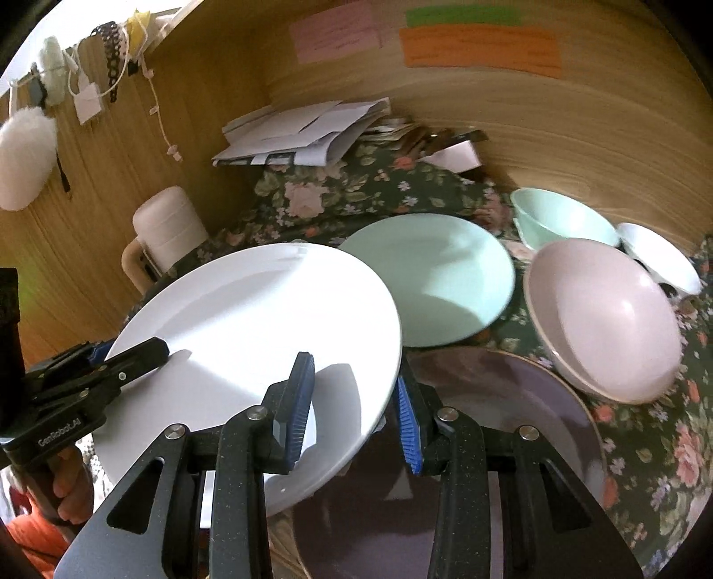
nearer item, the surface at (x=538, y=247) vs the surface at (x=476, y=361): The surface at (x=476, y=361).
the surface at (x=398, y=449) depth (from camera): 15.5 cm.
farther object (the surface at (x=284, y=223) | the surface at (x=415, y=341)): The surface at (x=284, y=223).
